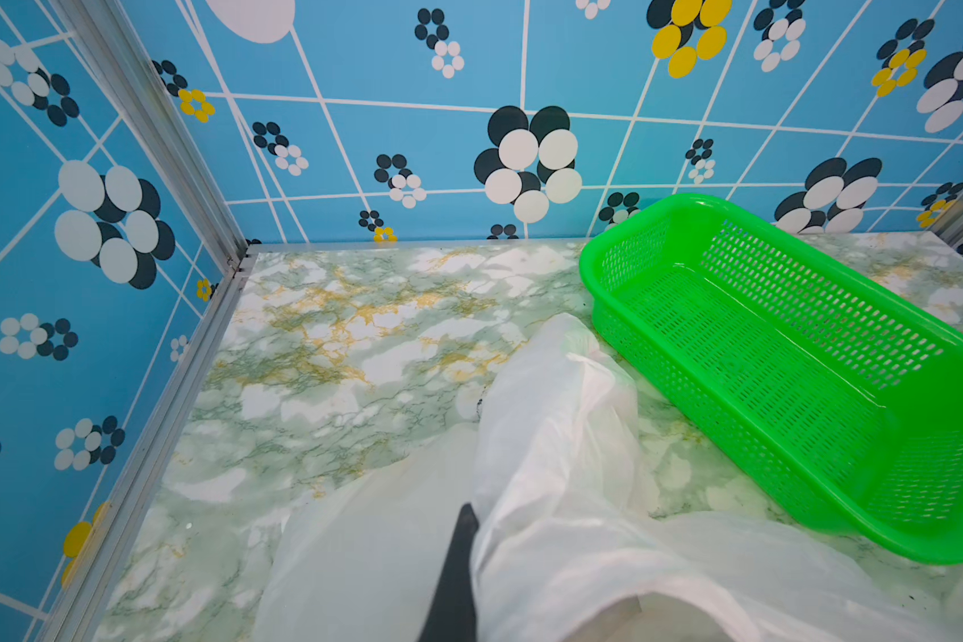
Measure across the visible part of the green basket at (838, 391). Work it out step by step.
True span ≈ 25.0 cm
Edges: (743, 471), (858, 274)
Apparent span = sqrt((858 - 743)^2 + (471 - 274)^2) = 228 px
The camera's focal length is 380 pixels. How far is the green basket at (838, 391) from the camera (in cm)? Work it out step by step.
Distance = focal length * true span / apparent span = 380 * 25.0 / 228 = 41.7 cm
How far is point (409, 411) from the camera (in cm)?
42.3
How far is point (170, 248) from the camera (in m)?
0.498
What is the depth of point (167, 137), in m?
0.456
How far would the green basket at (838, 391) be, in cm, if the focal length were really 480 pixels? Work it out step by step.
Distance = focal length * true span / apparent span = 480 * 25.0 / 228 = 52.6 cm
